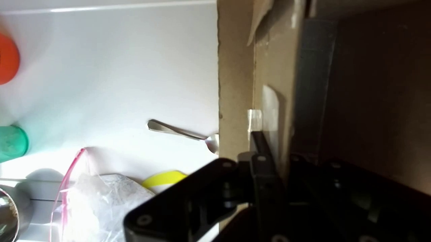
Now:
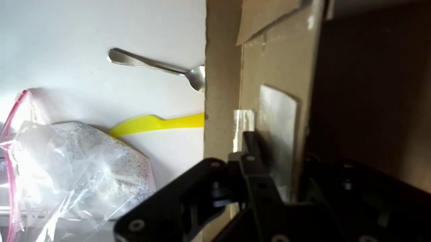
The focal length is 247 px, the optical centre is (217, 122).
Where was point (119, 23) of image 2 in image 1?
[157, 102]
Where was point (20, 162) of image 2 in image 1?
[73, 206]
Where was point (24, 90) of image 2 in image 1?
[82, 149]
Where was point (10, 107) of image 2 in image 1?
[71, 162]
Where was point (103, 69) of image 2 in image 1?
[142, 134]
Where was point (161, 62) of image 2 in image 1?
[186, 130]
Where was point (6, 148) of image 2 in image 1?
[65, 194]
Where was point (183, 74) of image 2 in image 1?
[202, 140]
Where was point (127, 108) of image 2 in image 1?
[158, 165]
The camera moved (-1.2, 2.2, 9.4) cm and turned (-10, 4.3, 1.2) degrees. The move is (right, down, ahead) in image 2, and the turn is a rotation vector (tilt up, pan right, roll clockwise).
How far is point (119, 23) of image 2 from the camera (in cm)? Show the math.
Match in image 1: (157, 102)
Lens distortion: small
Corrected for the turn = (157, 102) rotated by (10, -4.3, -1.2) degrees = (134, 58)
Disparity in y = 58 - 23 = 35 px
Pixels from centre = 58 - 122 = -64 px
Depth = (focal length * move down - pixels from centre * move ahead) / disparity = (247 * 2.2 - (-64) * 9.4) / 35 = (543.4 - (-601.6)) / 35 = 1145 / 35 = 32.7 cm
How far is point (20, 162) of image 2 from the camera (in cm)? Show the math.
Match in image 1: (73, 206)
Lens distortion: small
Corrected for the turn = (73, 206) rotated by (10, -4.3, -1.2) degrees = (56, 166)
Disparity in x = 56 - 20 = 36 px
Pixels from centre = 56 - 217 = -161 px
Depth = (focal length * move right - pixels from centre * move ahead) / disparity = (247 * (-1.2) - (-161) * 9.4) / 36 = (-296.4 - (-1513.4)) / 36 = 1217 / 36 = 33.8 cm
